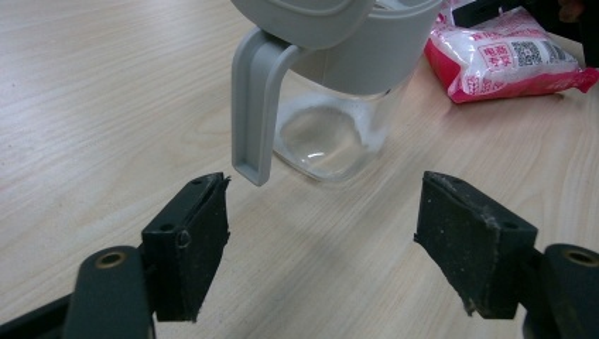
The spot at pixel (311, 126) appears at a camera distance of 22.4 cm.
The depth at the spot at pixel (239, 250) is 15.6 cm.
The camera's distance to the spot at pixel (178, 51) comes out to 27.6 cm.
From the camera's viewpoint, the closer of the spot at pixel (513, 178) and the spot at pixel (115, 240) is the spot at pixel (115, 240).
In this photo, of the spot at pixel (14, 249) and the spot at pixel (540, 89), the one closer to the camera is the spot at pixel (14, 249).
